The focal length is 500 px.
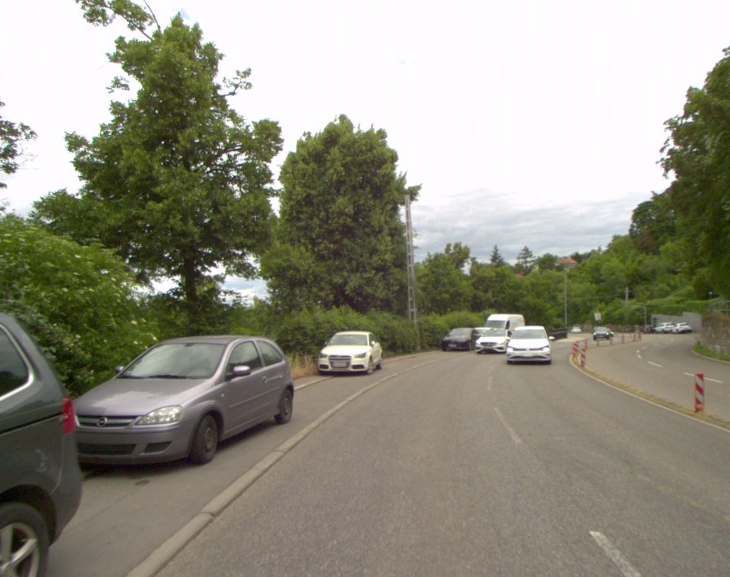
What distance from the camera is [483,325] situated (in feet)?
133

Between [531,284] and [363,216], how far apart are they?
50.7 meters

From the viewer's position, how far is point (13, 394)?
2.83 m

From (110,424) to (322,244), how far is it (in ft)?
79.5

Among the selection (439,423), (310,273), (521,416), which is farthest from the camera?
(310,273)

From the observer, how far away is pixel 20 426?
2751 mm

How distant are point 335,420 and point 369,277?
19736 millimetres

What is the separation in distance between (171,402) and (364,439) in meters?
3.00

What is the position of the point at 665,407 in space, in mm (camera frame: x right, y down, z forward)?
(5822, 2302, 9391)

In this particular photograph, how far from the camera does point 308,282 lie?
27.9 m

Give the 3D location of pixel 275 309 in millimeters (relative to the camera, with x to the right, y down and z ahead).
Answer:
(-6743, 1695, 38569)

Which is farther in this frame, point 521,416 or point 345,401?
point 345,401

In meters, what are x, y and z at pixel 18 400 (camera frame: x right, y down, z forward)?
(-1.92, 0.63, 2.82)

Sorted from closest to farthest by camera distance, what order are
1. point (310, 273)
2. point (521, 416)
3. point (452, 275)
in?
point (521, 416), point (310, 273), point (452, 275)

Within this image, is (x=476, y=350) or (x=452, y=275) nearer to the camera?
(x=476, y=350)

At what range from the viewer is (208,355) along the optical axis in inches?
262

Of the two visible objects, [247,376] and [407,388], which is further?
[407,388]

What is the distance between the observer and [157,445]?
498 centimetres

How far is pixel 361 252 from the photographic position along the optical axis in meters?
28.8

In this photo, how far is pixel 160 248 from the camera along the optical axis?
13929mm

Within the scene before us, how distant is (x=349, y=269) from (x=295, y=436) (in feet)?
70.4

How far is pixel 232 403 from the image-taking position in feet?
20.2

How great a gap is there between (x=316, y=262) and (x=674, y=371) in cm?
1840
